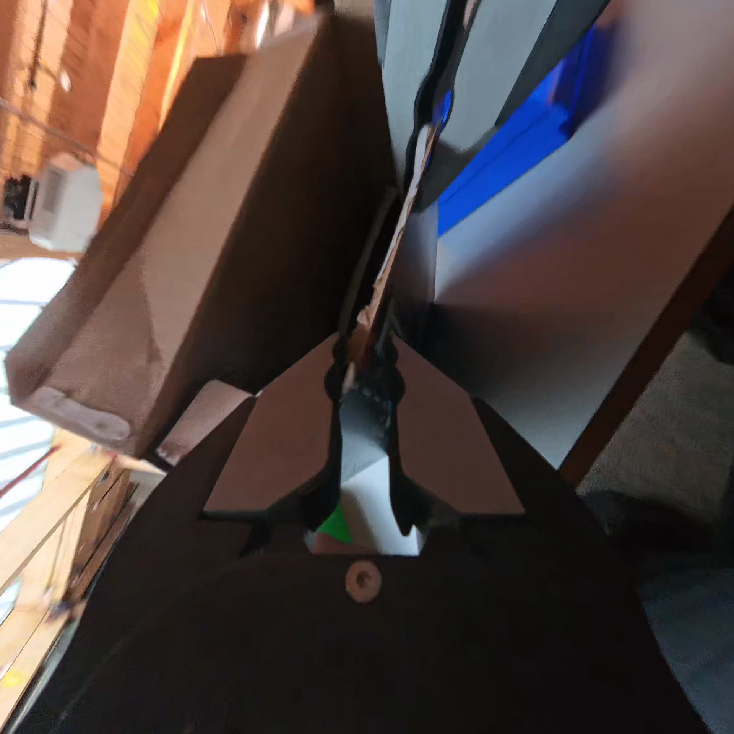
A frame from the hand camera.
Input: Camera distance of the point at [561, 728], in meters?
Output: approximately 0.037 m
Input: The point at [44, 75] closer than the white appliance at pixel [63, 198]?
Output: no
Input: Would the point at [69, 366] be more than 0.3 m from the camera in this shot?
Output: no
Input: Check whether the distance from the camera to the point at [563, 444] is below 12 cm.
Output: no
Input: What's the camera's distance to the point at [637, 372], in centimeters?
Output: approximately 22.7 cm
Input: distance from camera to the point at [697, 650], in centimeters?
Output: approximately 23.3 cm
